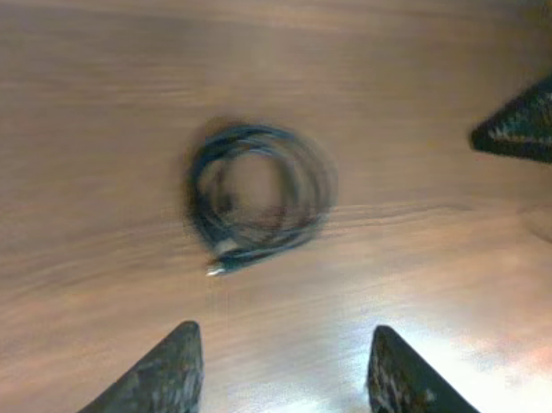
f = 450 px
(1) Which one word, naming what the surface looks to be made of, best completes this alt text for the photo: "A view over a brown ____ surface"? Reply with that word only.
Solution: wooden
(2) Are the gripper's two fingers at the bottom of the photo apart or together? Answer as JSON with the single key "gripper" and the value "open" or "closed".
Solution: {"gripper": "open"}
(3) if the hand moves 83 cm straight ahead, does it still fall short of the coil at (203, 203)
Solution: No
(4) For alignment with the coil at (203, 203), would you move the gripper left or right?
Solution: left
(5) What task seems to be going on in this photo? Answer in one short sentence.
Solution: The gripper seems to be approaching a coiled dark cable to pick it up.
